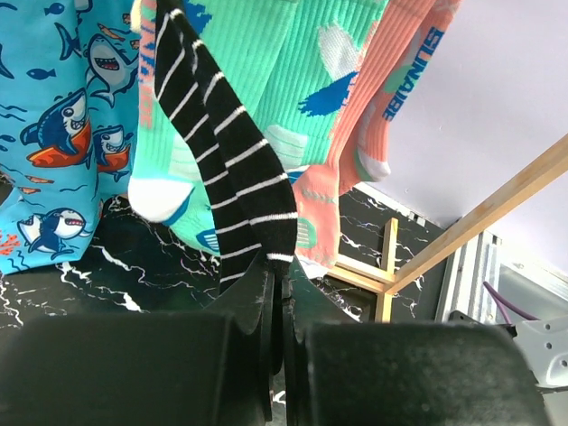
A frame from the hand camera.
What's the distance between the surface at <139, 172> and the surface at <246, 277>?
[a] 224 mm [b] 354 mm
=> [a]
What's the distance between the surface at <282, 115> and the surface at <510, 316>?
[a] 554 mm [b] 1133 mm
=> [a]
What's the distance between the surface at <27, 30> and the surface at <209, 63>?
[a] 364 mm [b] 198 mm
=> [b]
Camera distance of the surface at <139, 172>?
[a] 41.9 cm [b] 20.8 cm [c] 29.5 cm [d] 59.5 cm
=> [c]
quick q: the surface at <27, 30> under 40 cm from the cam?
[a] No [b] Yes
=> [b]
